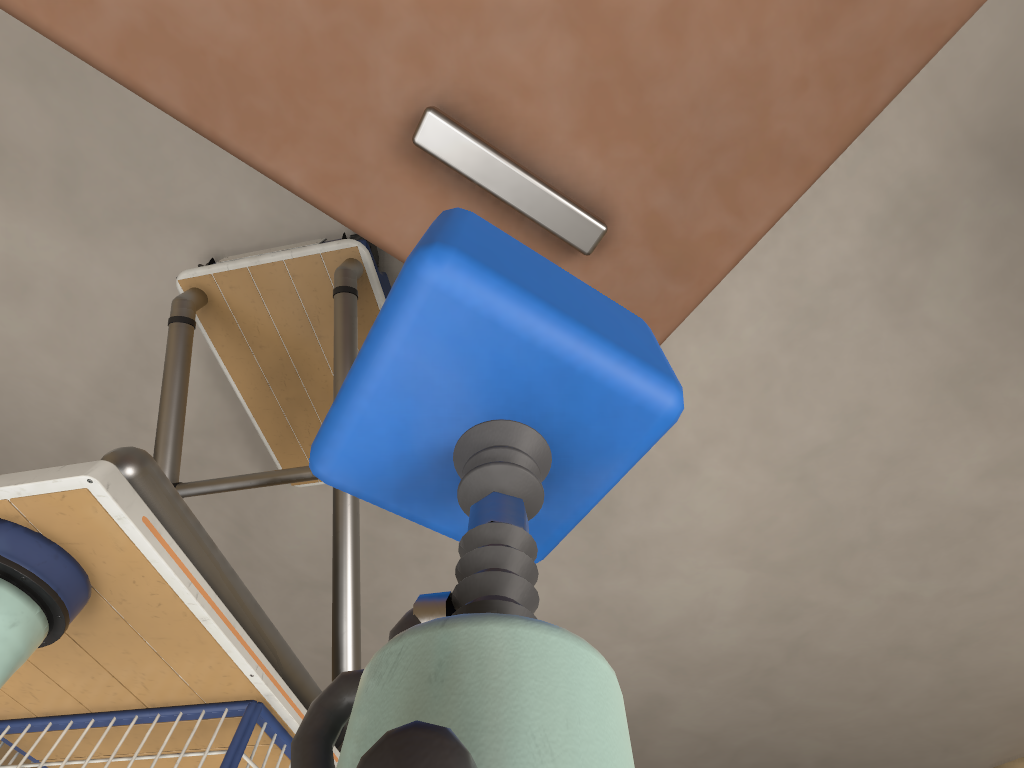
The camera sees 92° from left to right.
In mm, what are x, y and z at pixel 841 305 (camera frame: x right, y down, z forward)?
(924, -220, 1378)

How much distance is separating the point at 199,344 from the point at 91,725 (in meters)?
1.063

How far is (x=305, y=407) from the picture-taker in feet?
4.678

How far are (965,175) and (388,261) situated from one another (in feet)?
4.794

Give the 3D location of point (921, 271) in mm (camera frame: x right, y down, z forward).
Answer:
(1103, -303, 1323)

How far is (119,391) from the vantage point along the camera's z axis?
1581 millimetres

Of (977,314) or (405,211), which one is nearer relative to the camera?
(405,211)

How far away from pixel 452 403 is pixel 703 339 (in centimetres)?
145.1

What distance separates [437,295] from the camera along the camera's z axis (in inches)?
4.02

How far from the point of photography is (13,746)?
675 mm

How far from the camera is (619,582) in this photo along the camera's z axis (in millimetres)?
2017

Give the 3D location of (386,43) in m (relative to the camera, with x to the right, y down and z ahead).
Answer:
(-0.108, -0.294, 0.424)

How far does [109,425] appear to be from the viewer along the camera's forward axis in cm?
165.4

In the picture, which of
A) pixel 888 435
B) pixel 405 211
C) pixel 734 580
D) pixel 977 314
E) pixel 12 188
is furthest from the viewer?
pixel 734 580

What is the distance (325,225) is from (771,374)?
53.36 inches

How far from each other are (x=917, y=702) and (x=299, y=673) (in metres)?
3.117

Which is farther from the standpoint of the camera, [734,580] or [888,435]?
[734,580]

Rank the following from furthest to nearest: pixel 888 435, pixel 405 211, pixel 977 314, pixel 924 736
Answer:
pixel 924 736 > pixel 888 435 > pixel 977 314 > pixel 405 211

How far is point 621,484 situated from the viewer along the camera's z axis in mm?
1740

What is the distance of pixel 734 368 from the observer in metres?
1.489

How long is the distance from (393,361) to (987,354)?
6.418ft

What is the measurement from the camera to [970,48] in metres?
1.067

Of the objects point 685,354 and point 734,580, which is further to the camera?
point 734,580
